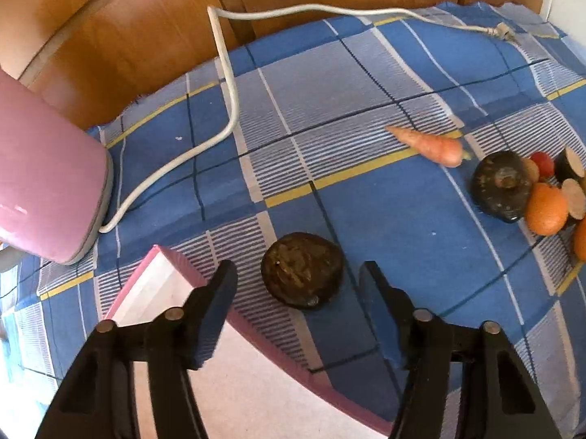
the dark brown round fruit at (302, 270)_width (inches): 1.7
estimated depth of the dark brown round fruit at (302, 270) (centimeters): 12.3
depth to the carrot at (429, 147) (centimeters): 15.3
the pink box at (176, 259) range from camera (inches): 5.3
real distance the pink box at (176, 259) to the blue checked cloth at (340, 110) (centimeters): 15.9
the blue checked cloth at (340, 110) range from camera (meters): 0.188
